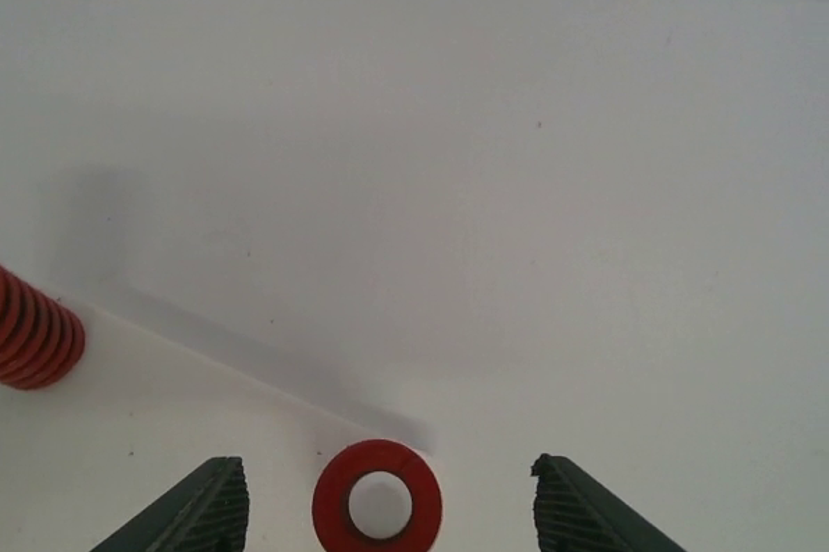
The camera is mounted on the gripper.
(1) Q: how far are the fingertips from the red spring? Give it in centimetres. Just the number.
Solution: 11.4
